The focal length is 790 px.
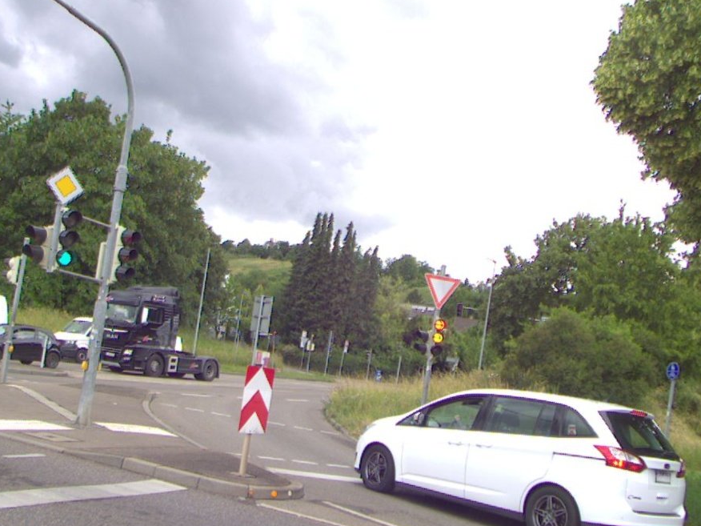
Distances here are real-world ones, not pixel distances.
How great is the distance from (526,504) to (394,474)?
2.09m

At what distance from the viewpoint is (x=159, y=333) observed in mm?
33038

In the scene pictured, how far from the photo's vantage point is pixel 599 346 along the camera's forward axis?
27.4 meters

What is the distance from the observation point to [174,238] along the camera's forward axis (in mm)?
61958

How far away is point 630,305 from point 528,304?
38.7ft

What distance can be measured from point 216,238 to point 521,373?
5110 cm

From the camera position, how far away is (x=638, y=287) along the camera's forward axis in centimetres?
3483

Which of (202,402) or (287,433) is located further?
(202,402)

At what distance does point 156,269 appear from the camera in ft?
203

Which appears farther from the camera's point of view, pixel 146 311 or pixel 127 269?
pixel 146 311

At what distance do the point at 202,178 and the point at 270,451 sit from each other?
51501 mm

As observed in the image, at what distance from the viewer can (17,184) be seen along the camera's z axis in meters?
59.4

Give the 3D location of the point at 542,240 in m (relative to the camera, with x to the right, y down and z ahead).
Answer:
(11.46, -1.21, 48.77)

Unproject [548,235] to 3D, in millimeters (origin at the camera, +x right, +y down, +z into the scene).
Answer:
(11705, -1455, 48292)

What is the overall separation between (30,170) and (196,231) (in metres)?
13.6

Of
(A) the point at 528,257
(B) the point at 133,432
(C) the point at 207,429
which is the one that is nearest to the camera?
(B) the point at 133,432

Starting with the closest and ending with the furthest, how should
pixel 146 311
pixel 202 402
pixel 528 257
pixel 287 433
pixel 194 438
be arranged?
1. pixel 194 438
2. pixel 287 433
3. pixel 202 402
4. pixel 146 311
5. pixel 528 257

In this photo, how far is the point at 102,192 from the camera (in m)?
55.8

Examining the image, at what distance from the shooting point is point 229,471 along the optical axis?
9103 millimetres

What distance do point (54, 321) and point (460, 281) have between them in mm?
38973

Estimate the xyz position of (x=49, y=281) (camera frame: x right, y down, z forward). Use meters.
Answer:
(-20.88, 1.22, 53.75)

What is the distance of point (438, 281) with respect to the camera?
1809 centimetres

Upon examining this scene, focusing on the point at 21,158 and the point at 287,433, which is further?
the point at 21,158
